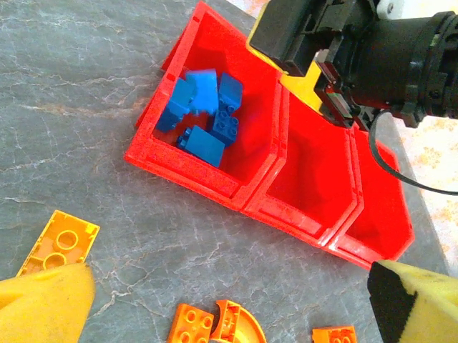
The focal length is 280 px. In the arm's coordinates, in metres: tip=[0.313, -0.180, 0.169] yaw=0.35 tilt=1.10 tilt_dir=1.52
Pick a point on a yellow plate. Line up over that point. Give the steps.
Yellow plate: at (61, 244)
Going straight down, the gripper lands at: (101, 303)
Error right in the image: about -0.039 m
Error up in the image: about 0.034 m
Image right, in the arm's axes = (cos(yaw), sin(yaw)) = (cos(0.35), sin(0.35)) = (0.939, 0.343)
Image up, in the arm's axes = (-sin(yaw), cos(yaw)) = (-0.343, 0.939)
Move = error right * image right + error up * image up = -0.039 * (0.939, 0.343) + 0.034 * (-0.343, 0.939) = (-0.048, 0.019) m
New position = tip + move = (0.313, -0.180) + (-0.048, 0.019) = (0.265, -0.161) m
Length of the move = sqrt((-0.048)^2 + 0.019^2) = 0.052 m
Lined up before moving (within 0.02 m)? 0.052 >= 0.02, so no
